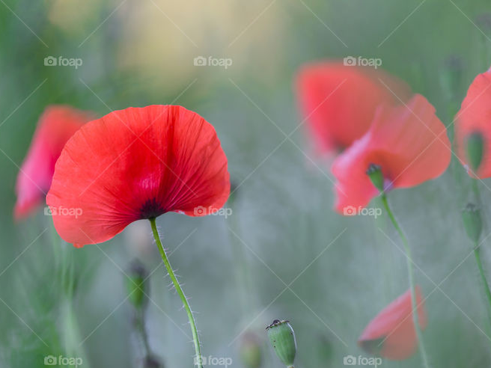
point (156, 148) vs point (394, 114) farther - Point (394, 114).
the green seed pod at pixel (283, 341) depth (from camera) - 12.3 in.
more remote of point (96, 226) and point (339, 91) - Point (339, 91).
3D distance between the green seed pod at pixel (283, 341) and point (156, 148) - 3.2 in.
